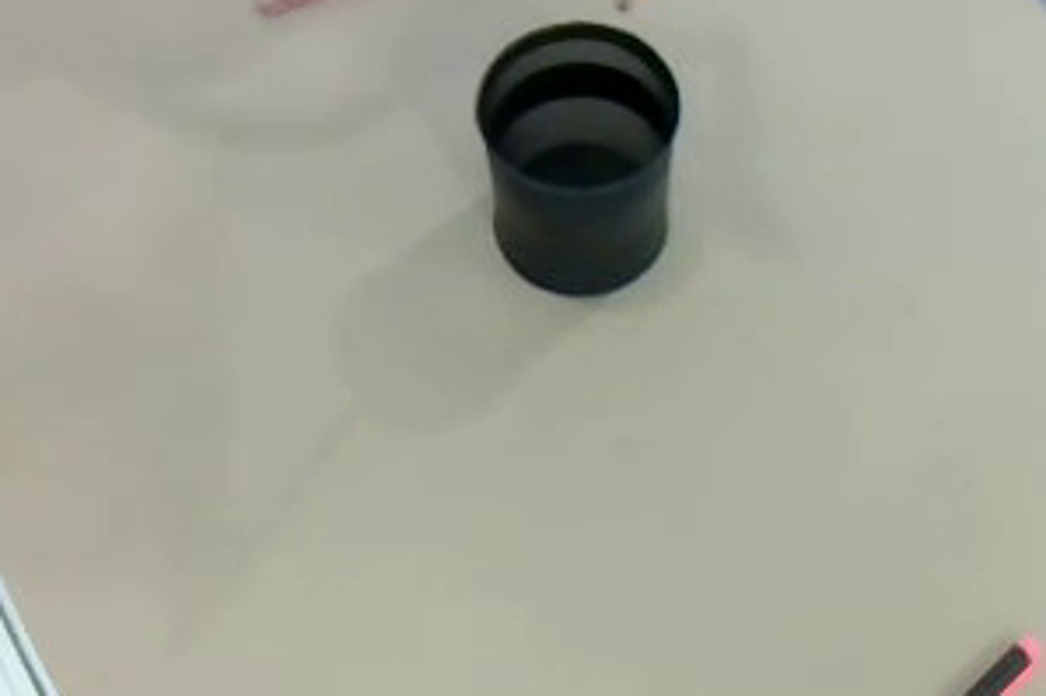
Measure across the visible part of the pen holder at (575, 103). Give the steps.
Physical size ≈ 12.0 cm
Opposite edges: (577, 26), (577, 295)
Size in pixels = 295 - 26 = 269 px
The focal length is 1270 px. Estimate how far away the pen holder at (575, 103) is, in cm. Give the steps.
Distance from the camera = focal length * physical size / size in pixels = 1270 * 12.0 / 269 = 56.7 cm
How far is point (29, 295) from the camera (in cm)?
57.5
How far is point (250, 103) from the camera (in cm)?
61.4
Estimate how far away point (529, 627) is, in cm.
53.0
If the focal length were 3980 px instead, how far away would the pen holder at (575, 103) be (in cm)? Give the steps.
Distance from the camera = focal length * physical size / size in pixels = 3980 * 12.0 / 269 = 177.5 cm
